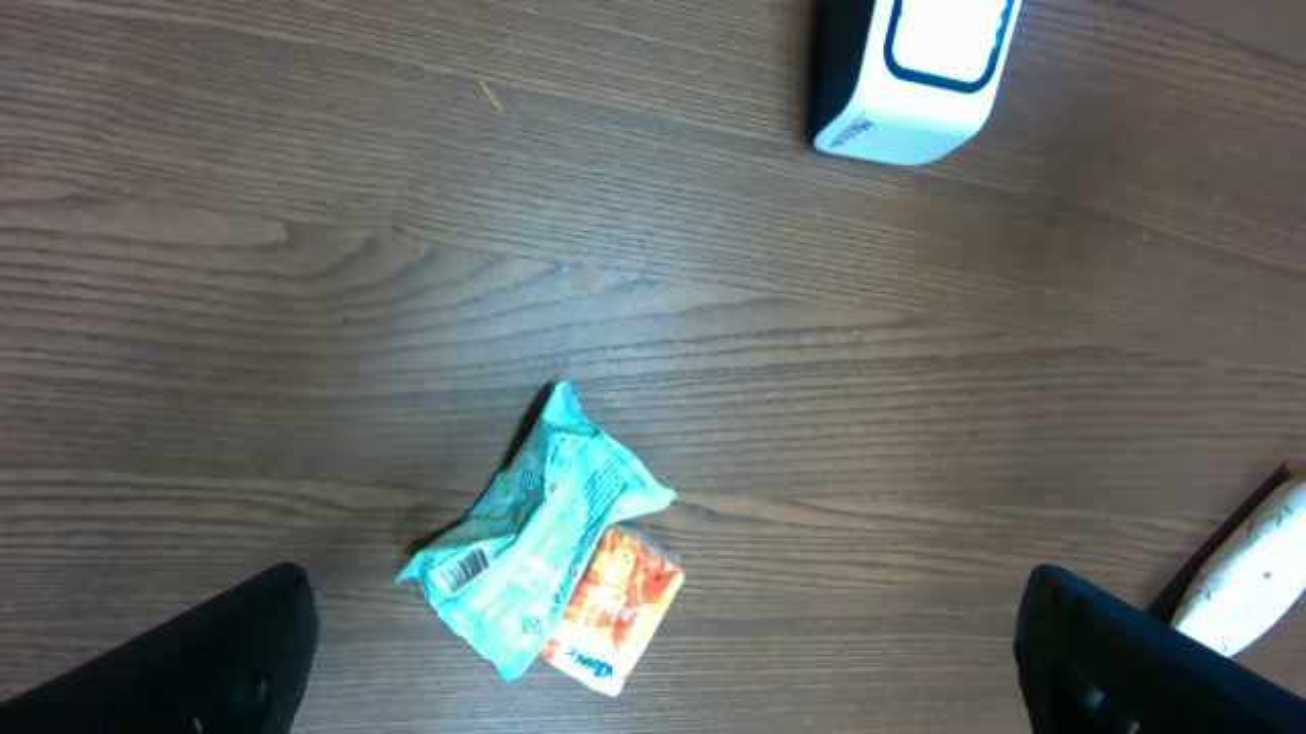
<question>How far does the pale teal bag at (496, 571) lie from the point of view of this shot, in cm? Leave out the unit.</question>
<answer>32.0</answer>
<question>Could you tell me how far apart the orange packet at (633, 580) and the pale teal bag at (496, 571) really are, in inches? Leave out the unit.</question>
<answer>2.7</answer>
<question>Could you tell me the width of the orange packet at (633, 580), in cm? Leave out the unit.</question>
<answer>4.7</answer>
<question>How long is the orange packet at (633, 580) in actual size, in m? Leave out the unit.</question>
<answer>0.081</answer>
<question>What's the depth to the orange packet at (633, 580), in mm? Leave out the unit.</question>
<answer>342</answer>
